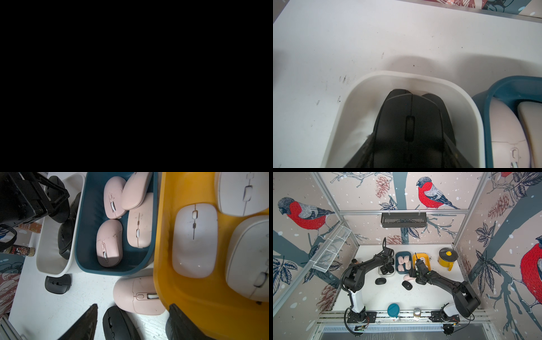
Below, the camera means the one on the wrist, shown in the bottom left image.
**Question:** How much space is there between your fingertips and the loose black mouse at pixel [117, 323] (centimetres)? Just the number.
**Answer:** 10.4

